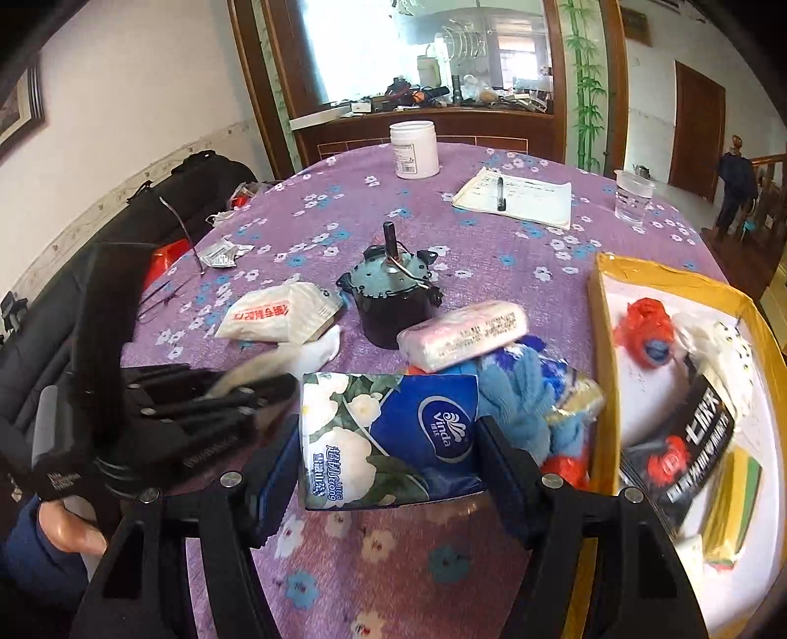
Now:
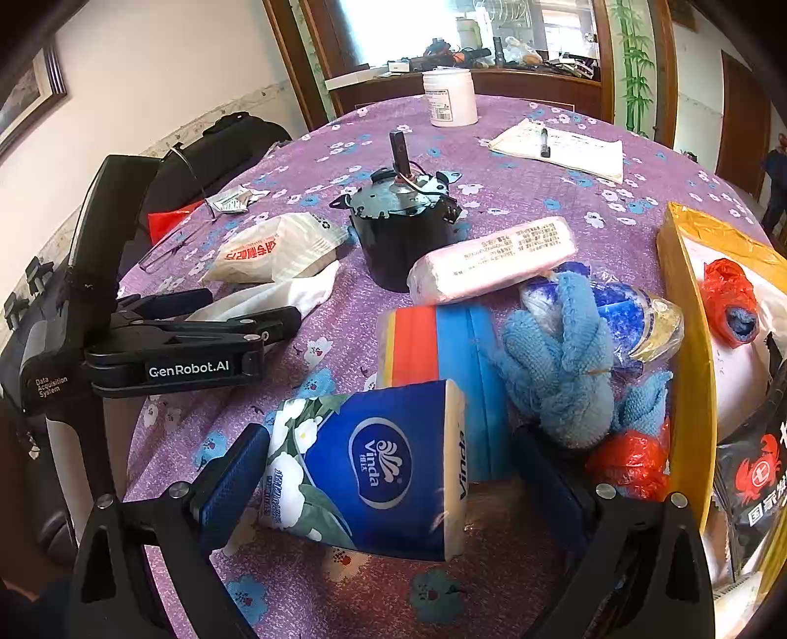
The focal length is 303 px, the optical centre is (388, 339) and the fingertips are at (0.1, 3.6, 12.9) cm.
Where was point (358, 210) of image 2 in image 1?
[360, 289]
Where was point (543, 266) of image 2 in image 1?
[504, 344]
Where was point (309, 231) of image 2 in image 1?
[314, 299]
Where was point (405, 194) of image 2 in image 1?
[394, 274]
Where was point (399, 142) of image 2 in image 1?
[389, 231]
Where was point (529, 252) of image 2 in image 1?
[493, 336]
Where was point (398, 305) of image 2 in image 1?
[391, 360]
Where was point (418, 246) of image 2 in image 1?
[406, 314]
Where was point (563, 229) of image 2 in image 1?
[520, 315]
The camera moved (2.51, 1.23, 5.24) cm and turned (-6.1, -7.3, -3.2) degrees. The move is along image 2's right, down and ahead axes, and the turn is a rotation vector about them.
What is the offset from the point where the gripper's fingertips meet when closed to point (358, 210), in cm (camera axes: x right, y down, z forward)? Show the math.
Same point in image 1: (360, 289)
Lens distortion: too large to triangulate
Estimated depth ≈ 15.3 cm
Right of the camera ≈ -1.6 cm
Down from the camera ≈ -7.0 cm
Offset = (right, down, depth) − fingertips = (-1.6, -7.0, 15.3) − (0.1, 3.6, 12.9) = (-1.7, -10.6, 2.4) cm
Between the fingers? no
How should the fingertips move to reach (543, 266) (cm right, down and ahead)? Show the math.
Same point in image 1: (504, 344)
Lens distortion: too large to triangulate
Estimated depth ≈ 11.8 cm
Right of the camera ≈ 6.8 cm
Down from the camera ≈ -3.2 cm
Offset = (right, down, depth) − fingertips = (6.8, -3.2, 11.8) − (0.1, 3.6, 12.9) = (6.7, -6.8, -1.1) cm
Between the fingers? no
